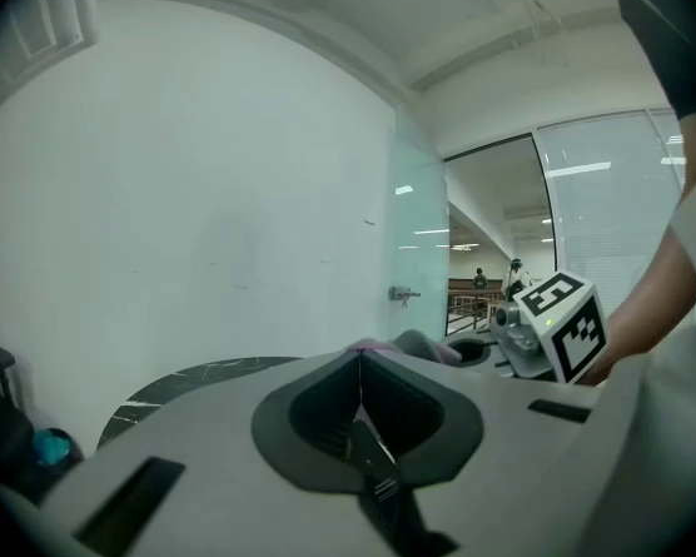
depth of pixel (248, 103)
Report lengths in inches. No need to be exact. 24 inches
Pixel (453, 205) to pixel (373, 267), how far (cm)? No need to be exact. 196 centimeters
